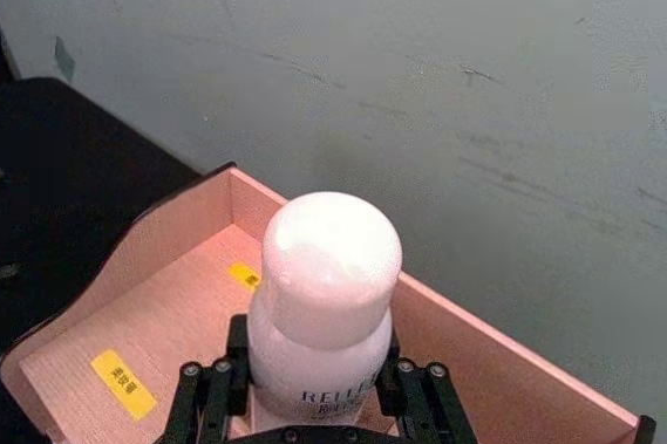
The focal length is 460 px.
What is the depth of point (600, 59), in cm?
23.1
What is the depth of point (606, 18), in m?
0.22
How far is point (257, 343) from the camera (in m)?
0.13
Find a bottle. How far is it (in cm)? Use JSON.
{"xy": [319, 315], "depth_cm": 10.4}
